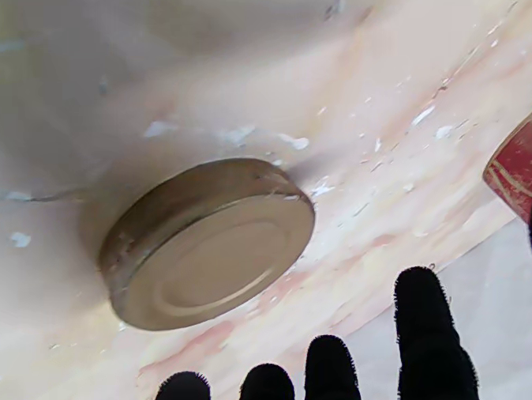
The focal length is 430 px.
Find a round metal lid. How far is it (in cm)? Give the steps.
Pixel: (211, 235)
Opposite edges: (110, 292), (301, 190)
Span in the image = √((301 − 110)² + (292 − 190)²) = 217 px
Real span ≈ 8.0 cm
Distance = focal length × real span / span in the image = 430 × 8.0 / 217 = 15.9 cm
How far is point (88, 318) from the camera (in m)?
0.186
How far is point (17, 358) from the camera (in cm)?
17.8
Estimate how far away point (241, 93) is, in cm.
14.2
